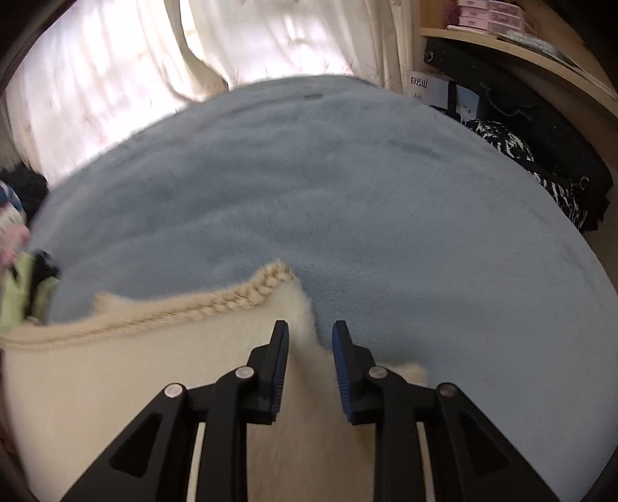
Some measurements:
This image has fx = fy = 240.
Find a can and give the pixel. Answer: This image doesn't seem to have a can in it.
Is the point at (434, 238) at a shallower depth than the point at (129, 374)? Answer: No
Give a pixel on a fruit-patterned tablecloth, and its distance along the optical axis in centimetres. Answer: I'd need a view that shows the fruit-patterned tablecloth, and this one doesn't.
